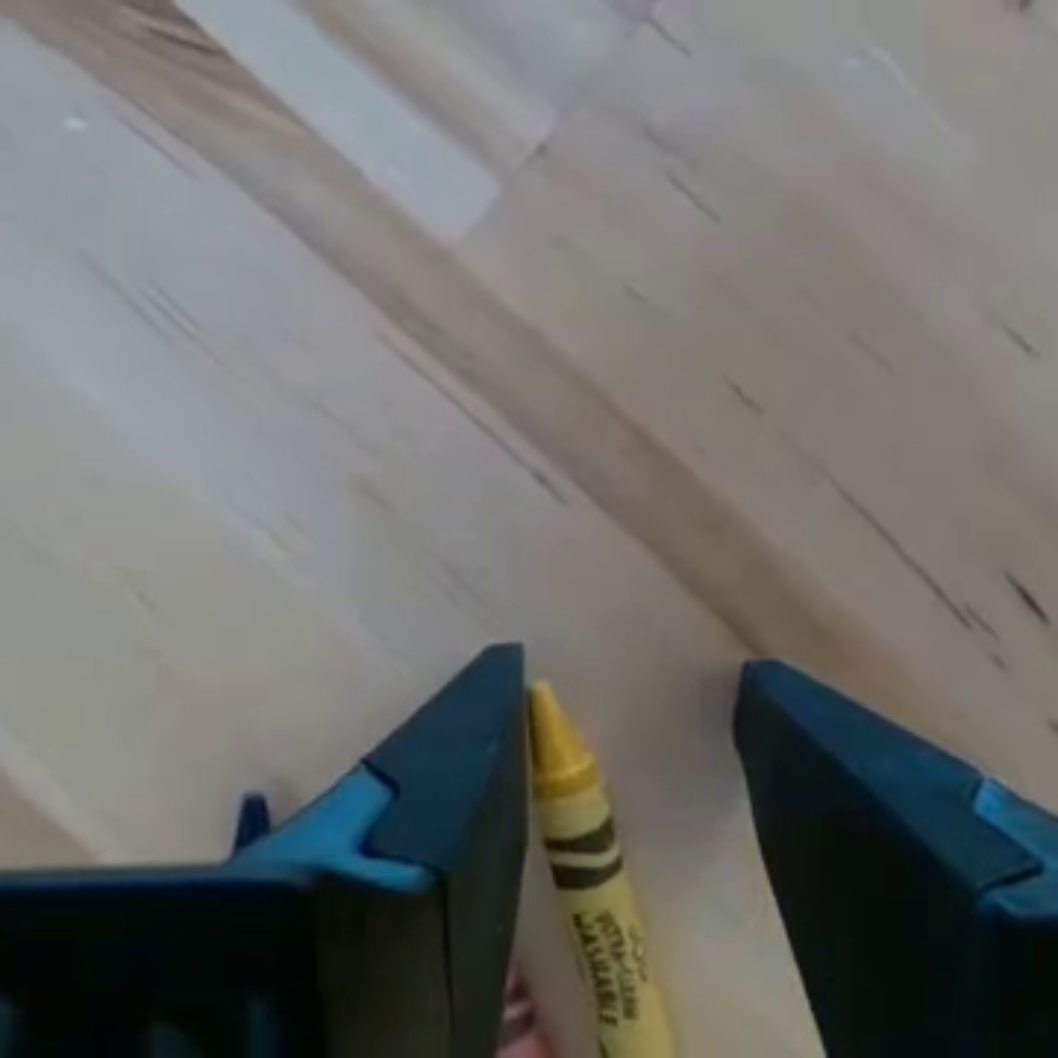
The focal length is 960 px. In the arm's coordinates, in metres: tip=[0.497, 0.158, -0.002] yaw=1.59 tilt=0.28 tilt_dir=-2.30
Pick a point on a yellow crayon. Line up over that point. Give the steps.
Yellow crayon: pixel (580, 865)
Going straight down, the gripper lands at: (661, 693)
Offset right in the image ~ -0.007 m
Offset up in the image ~ -0.018 m
Image right, in the arm's axes = (cos(yaw), sin(yaw)) = (cos(1.59), sin(1.59)) = (-0.019, 1.000)
Image up, in the arm's axes = (-sin(yaw), cos(yaw)) = (-1.000, -0.019)
Move = offset right * image right + offset up * image up = -0.007 * (-0.019, 1.000) + (-0.018) * (-1.000, -0.019) = (0.018, -0.007) m
Target = tip + move = (0.497, 0.158) + (0.018, -0.007) = (0.515, 0.151) m
Distance to move = sqrt(0.018**2 + (-0.007)**2) = 0.019 m
Lined up already (within 0.02 m)? 0.019 < 0.02, so yes
